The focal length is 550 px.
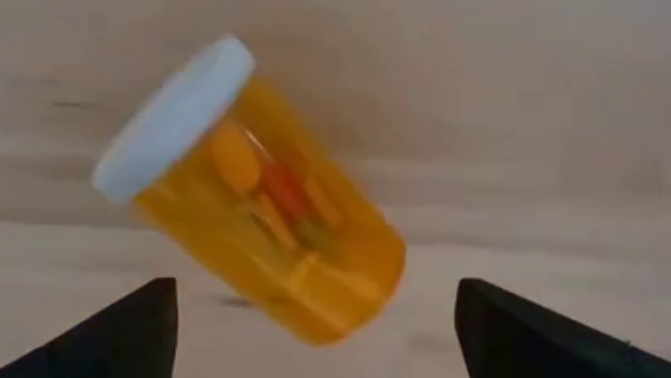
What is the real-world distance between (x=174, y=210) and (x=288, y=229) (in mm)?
24

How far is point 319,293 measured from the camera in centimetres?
12.3

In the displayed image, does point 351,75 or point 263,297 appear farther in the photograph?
point 351,75

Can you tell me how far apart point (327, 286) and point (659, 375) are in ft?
0.219

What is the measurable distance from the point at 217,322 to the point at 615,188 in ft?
0.417

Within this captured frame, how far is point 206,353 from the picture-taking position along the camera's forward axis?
0.164 meters

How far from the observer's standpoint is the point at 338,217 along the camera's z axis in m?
0.124

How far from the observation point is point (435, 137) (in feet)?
0.518

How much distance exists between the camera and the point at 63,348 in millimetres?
68

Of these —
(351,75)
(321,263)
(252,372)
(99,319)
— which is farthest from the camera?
(252,372)

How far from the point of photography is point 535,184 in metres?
0.170

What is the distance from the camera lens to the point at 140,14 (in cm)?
13.1

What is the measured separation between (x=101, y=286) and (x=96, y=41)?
68 mm

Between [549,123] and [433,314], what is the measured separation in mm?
66

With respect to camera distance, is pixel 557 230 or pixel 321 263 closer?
pixel 321 263

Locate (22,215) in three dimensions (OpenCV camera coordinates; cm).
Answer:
(-8.4, 0.7, 13.9)

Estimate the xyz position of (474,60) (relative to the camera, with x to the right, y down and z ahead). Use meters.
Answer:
(0.036, -0.034, 0.153)

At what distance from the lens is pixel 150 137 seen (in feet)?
0.323

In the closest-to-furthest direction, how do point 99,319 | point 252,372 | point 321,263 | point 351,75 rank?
point 99,319 < point 321,263 < point 351,75 < point 252,372

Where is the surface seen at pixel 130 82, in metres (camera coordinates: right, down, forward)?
(-0.052, -0.027, 0.135)

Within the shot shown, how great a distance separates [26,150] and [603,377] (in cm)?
13.4

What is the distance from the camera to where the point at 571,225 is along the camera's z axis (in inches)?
6.98

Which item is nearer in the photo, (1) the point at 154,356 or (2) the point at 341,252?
(1) the point at 154,356
